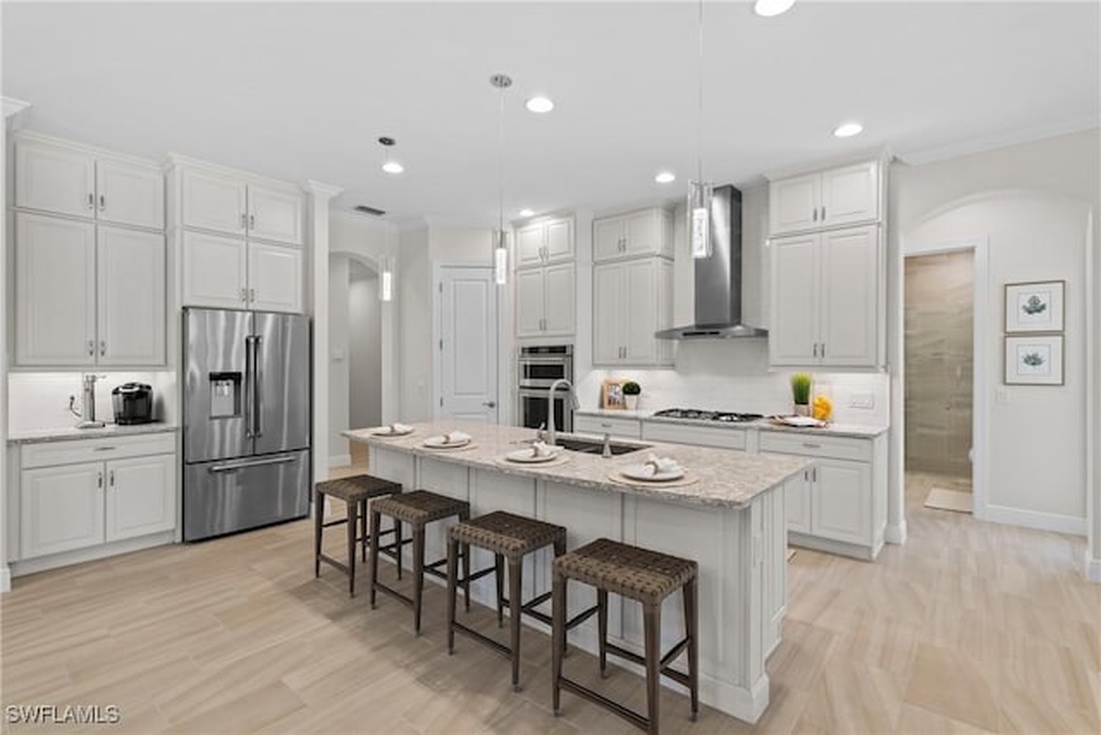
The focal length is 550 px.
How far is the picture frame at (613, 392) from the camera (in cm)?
548.4
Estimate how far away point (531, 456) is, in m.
2.561
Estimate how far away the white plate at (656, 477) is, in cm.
213.5
